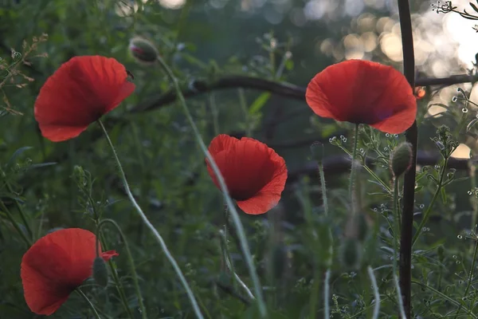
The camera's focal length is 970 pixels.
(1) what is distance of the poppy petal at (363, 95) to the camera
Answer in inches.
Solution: About 24 in
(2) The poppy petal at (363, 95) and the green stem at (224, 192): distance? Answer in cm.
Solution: About 13 cm
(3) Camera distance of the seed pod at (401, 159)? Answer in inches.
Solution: About 23 in
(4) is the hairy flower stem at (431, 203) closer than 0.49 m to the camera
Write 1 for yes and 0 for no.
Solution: 0
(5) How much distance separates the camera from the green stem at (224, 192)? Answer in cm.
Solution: About 55 cm
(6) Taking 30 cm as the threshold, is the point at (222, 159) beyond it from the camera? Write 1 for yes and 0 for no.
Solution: 1
